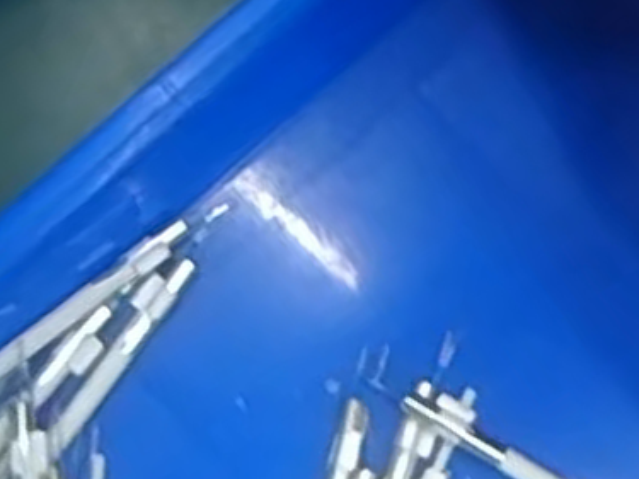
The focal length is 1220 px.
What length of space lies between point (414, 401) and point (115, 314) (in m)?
0.066

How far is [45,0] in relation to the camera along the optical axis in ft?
0.973

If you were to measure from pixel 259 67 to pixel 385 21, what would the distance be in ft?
0.105

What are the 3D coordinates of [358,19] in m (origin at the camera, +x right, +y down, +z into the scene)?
(0.009, -0.048, 0.264)

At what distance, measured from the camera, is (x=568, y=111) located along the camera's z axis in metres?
0.276

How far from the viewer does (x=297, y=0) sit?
256 millimetres

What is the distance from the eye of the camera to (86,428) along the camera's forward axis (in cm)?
26.1

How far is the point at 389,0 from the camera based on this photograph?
0.870ft

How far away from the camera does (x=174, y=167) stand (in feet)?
0.861

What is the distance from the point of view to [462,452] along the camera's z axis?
0.831 ft

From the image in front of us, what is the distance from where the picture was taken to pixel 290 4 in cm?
25.6

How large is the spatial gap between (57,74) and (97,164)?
0.049 metres

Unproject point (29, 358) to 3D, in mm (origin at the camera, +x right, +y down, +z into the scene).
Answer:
(-60, 25, 258)

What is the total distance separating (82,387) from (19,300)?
0.074ft

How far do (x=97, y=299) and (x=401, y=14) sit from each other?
3.57 inches

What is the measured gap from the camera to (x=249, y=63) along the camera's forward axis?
25.6cm

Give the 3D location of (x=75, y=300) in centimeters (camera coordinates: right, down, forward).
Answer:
(-5.1, 1.3, 26.1)

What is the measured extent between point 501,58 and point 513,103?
0.011m
